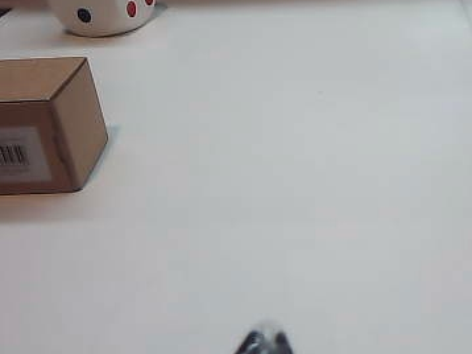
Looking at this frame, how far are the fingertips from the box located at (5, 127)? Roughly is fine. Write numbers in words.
three hundred twenty-six millimetres
